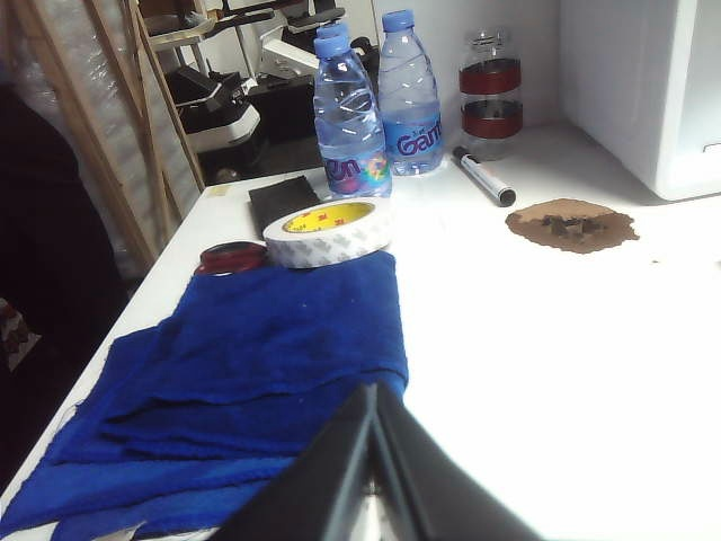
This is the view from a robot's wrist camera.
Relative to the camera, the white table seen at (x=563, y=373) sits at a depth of 0.307 metres.
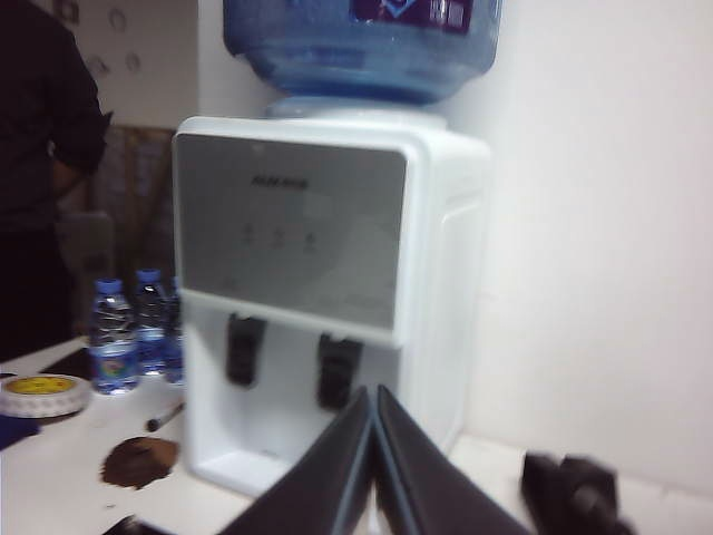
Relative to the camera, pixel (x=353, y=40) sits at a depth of 0.410 metres.
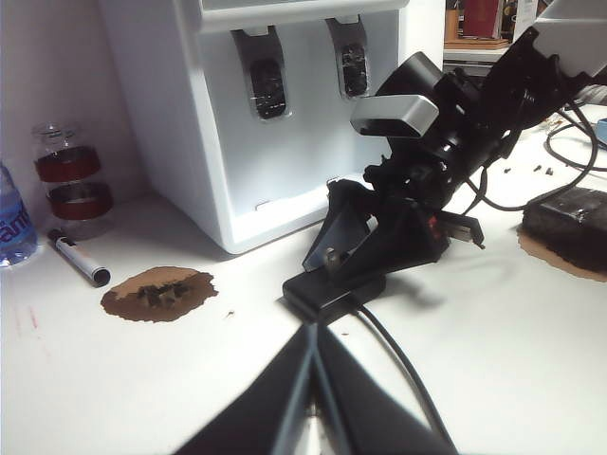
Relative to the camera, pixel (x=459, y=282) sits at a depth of 0.368 metres.
